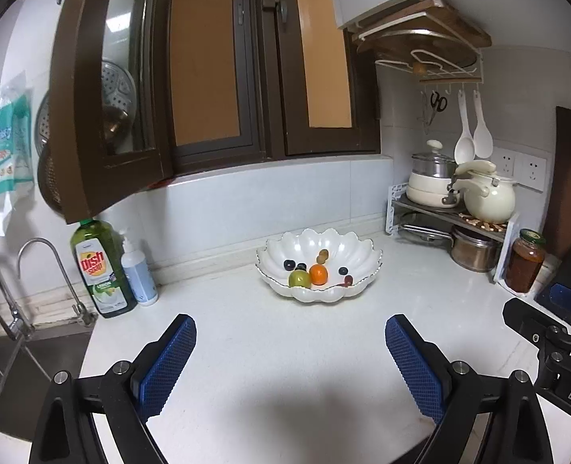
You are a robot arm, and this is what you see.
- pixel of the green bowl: Green bowl not found
